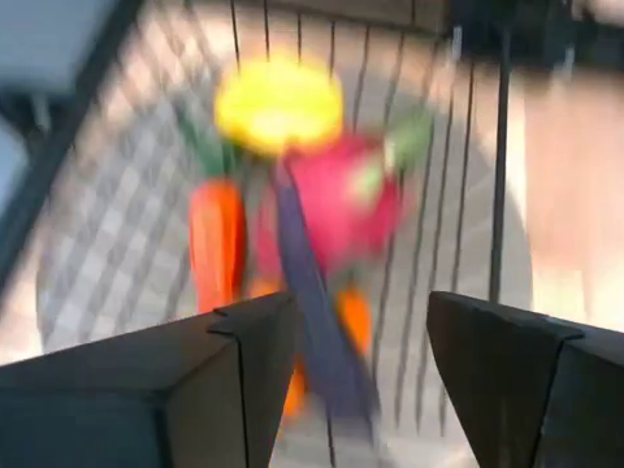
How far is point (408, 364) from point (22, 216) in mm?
322

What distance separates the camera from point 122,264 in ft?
1.088

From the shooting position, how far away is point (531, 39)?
37.0 centimetres

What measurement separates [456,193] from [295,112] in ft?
0.512

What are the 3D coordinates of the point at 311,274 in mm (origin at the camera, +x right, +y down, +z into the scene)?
(0, 23, 236)

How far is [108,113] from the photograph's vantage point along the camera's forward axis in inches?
15.18

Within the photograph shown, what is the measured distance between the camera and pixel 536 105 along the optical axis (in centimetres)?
39.3

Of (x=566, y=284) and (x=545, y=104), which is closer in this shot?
(x=566, y=284)

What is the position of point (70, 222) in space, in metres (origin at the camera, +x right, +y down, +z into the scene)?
(-0.195, -0.009, 0.345)

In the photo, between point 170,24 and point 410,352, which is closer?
point 410,352

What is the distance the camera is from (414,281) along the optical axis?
1.065ft

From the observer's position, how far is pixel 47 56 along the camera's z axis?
41.8cm

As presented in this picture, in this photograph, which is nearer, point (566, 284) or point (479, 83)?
point (566, 284)

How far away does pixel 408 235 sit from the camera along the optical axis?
340 millimetres

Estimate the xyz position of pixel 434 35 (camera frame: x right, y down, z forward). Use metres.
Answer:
(0.120, -0.193, 0.404)

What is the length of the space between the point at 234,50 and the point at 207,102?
67mm

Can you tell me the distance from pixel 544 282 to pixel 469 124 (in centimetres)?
15.7

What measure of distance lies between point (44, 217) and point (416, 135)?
1.045 ft

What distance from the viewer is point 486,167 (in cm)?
36.5

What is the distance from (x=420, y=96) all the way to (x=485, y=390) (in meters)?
0.351

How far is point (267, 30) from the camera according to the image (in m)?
0.416
